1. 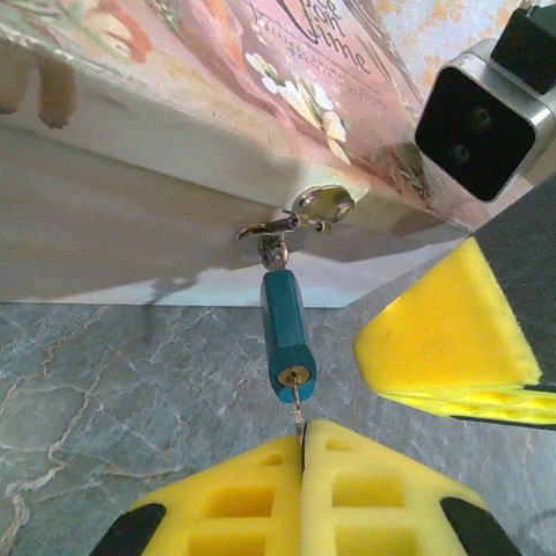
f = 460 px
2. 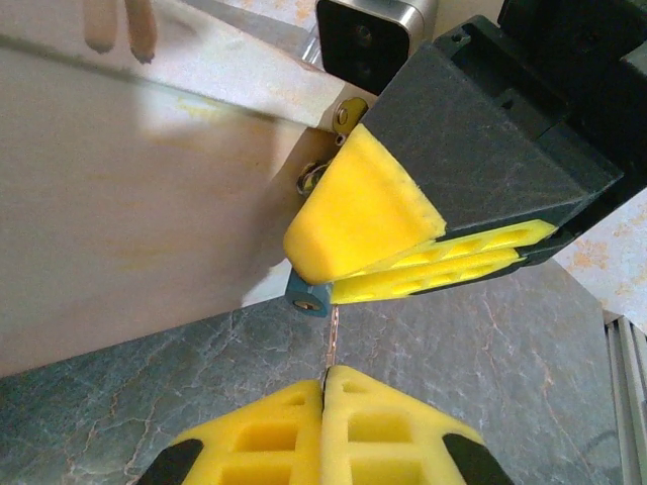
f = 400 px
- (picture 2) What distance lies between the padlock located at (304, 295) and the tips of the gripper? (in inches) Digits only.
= 1.0
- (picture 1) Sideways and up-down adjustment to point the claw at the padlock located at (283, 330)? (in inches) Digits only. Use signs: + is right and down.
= [-0.2, -0.6]
